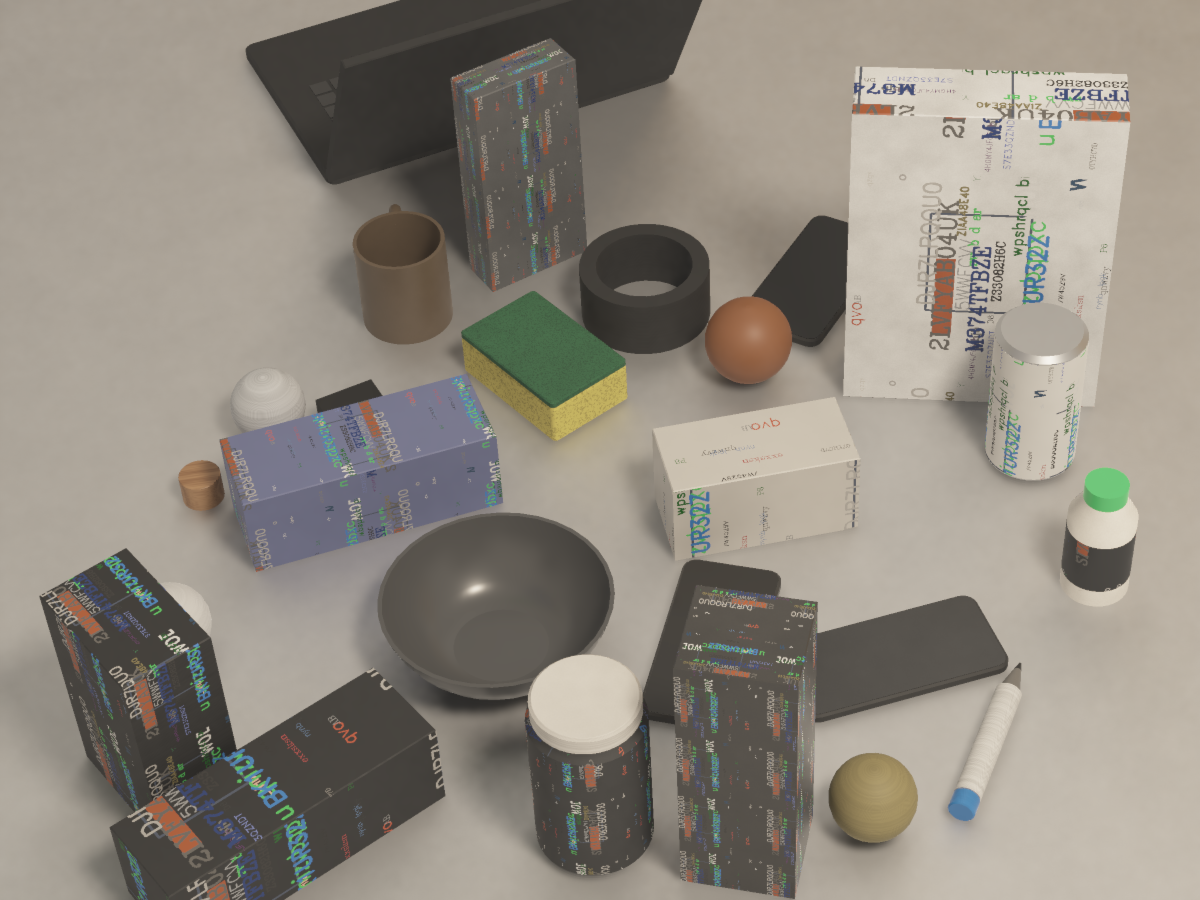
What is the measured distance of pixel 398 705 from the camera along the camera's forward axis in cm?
159.4

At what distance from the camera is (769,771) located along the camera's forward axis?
147.2 centimetres

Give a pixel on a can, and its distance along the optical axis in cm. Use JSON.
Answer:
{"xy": [1036, 391], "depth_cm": 174.6}

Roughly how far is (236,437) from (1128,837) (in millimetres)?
683

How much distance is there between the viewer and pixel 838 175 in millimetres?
2084

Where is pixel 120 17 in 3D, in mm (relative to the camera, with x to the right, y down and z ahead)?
(-447, -403, 2305)

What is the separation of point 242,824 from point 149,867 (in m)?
0.062

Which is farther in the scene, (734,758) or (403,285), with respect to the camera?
(403,285)

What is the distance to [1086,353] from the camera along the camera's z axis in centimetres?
174.7

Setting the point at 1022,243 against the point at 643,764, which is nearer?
the point at 643,764

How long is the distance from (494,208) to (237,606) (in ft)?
1.288

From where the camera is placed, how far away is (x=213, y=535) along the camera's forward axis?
181.0cm

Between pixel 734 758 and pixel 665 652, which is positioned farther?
pixel 665 652

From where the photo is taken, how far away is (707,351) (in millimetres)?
1882

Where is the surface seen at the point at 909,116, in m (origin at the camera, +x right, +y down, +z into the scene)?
(0.213, -0.229, 1.699)

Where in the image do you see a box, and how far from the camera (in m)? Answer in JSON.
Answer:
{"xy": [745, 739], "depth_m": 1.456}

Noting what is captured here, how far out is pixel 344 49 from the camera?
223.0cm

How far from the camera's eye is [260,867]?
153.6 centimetres

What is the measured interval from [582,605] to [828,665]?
17.5cm
